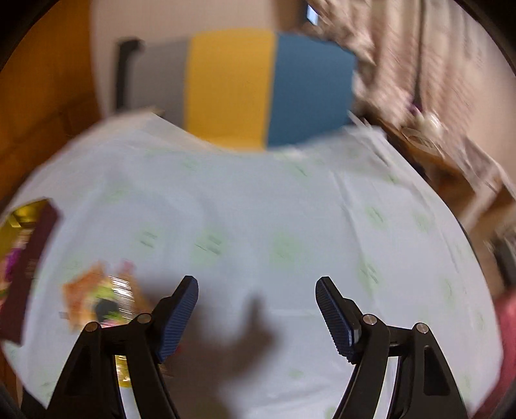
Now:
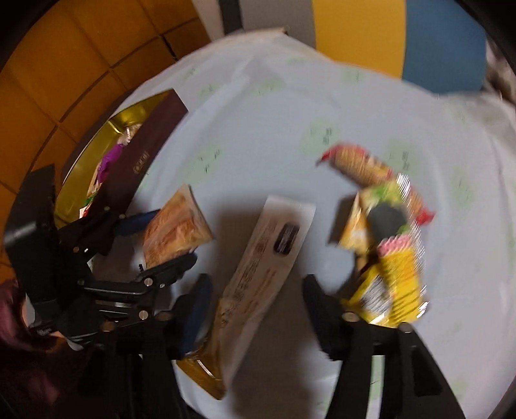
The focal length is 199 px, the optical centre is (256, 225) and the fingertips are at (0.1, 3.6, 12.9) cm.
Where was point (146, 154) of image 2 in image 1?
[32, 261]
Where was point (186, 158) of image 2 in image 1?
[58, 266]
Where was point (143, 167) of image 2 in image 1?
[32, 272]
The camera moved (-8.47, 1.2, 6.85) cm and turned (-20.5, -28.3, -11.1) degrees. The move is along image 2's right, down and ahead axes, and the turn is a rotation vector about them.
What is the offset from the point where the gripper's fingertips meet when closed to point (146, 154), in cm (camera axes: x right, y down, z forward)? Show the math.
Same point in image 1: (32, 261)
Lens distortion: too large to triangulate
Depth ≈ 23.7 cm
Right of the camera ≈ -15.6 cm
Down from the camera ≈ -10.1 cm
From the fingertips = (right, down, depth) - fingertips = (-15.6, -10.1, 23.7) - (0.1, 3.6, 12.9) = (-15.7, -13.7, 10.8) cm
Would closing now pinch that exact spot? no
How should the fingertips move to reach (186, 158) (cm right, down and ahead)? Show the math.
Same point in image 1: (58, 266)
Lens distortion: too large to triangulate
Depth ≈ 23.4 cm
Right of the camera ≈ -8.9 cm
Down from the camera ≈ -8.6 cm
From the fingertips = (right, down, depth) - fingertips = (-8.9, -8.6, 23.4) - (0.1, 3.6, 12.9) = (-9.0, -12.2, 10.5) cm
Would closing now pinch that exact spot? no
